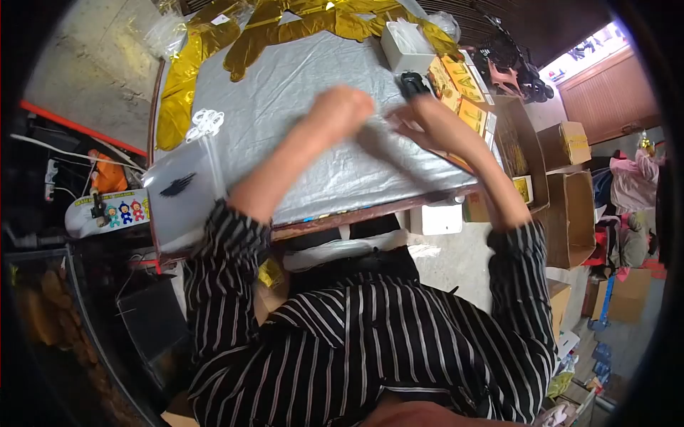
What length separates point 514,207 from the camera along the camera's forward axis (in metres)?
0.248

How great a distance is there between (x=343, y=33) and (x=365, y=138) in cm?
32.2

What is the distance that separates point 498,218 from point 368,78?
39.9 centimetres

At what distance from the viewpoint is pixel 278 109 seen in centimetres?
42.6

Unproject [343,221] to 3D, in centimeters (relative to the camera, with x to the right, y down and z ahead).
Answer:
(1.2, 1.6, 40.4)

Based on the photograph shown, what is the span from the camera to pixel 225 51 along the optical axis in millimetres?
430

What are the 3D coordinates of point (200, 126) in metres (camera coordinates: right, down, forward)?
(-0.309, -0.197, 0.400)

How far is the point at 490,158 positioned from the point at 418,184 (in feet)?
0.618

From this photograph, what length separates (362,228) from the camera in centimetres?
64.6

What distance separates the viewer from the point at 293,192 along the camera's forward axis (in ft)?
1.372

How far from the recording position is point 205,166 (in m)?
0.389

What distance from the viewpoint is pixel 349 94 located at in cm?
27.1

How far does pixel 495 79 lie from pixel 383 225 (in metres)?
1.218

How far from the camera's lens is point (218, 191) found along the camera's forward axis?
0.393 metres

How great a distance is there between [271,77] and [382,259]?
497mm

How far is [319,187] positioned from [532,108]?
5.979 feet

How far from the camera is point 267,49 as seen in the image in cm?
43.0

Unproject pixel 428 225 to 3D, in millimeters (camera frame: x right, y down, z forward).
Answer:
(426, 60, 971)
